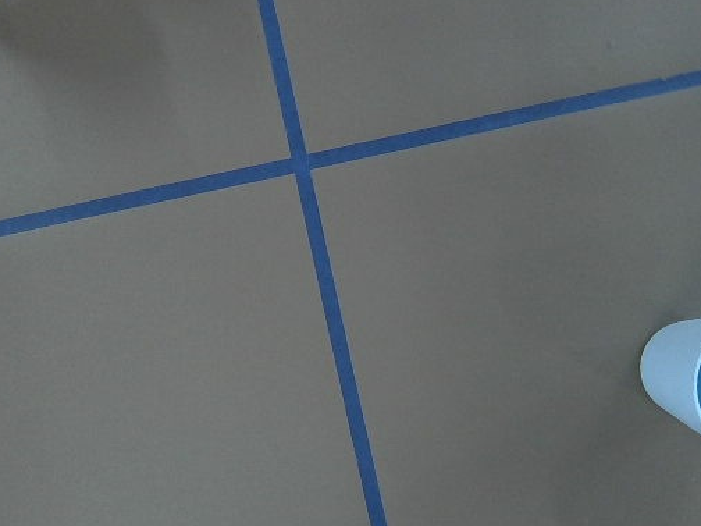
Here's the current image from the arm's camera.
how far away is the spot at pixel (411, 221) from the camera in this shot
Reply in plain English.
406 millimetres or so.
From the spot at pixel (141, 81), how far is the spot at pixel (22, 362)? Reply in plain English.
They're about 191 millimetres apart.
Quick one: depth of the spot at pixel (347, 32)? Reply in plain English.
It's 411 millimetres away.
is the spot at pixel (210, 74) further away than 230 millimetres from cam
Yes
